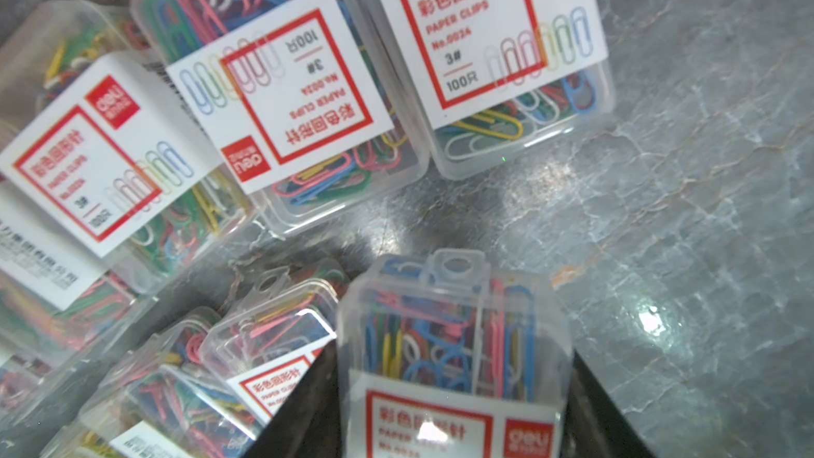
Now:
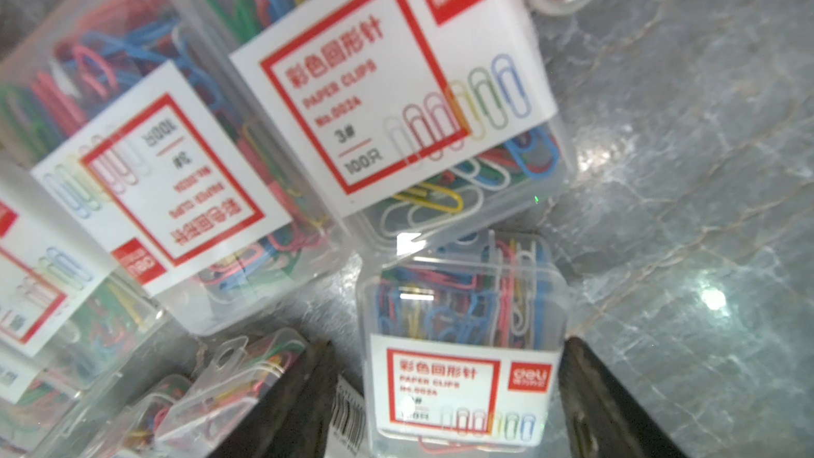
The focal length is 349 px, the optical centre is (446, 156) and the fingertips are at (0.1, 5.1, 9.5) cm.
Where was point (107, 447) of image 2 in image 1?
[139, 369]
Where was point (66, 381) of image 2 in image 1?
[122, 289]
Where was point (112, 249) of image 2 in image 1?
[223, 145]
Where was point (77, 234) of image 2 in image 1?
[189, 132]
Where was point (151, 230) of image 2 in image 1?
[267, 129]
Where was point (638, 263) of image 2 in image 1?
[633, 207]
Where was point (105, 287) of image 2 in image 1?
[191, 192]
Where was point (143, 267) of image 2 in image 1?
[249, 164]
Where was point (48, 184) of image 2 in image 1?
[181, 80]
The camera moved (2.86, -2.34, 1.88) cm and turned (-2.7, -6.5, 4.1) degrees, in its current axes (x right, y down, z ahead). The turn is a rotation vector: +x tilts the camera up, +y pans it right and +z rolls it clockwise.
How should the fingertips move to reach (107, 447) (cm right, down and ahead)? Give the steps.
In image 1: (139, 369)
Lens distortion: small
With the camera's turn undone = (139, 369) rotated by (2.7, 6.5, -4.1) degrees = (223, 348)
Parallax in x = 223 − 107 = 116 px
Pixels from centre = 223 − 446 = -223 px
Depth = (focal length × move right − pixels from centre × move ahead) ÷ parallax = (349 × 2.86 − (-223) × 1.88) ÷ 116 = (998.14 − (-419.24)) ÷ 116 = 1417.38 ÷ 116 = 12.2 cm
Right of the camera ≈ -11.9 cm
Down from the camera ≈ 9.5 cm
From the fingertips = (right, down, depth) − fingertips = (-11.9, 9.5, 12.2) − (0.1, 5.1, 9.5) = (-12.0, 4.4, 2.7) cm
Between the fingers? no
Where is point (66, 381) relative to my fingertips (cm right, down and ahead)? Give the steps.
In image 1: (122, 289)
Lens distortion: small
With the camera's turn undone = (122, 289) rotated by (2.7, 6.5, -4.1) degrees = (202, 279)
Parallax in x = 202 − 66 = 136 px
Pixels from centre = 202 − 446 = -244 px
Depth = (focal length × move right − pixels from centre × move ahead) ÷ parallax = (349 × 2.86 − (-244) × 1.88) ÷ 136 = (998.14 − (-458.72)) ÷ 136 = 1456.86 ÷ 136 = 10.7 cm
Right of the camera ≈ -11.7 cm
Down from the camera ≈ 6.4 cm
From the fingertips = (right, down, depth) − fingertips = (-11.7, 6.4, 10.7) − (0.1, 5.1, 9.5) = (-11.8, 1.3, 1.2) cm
Between the fingers? no
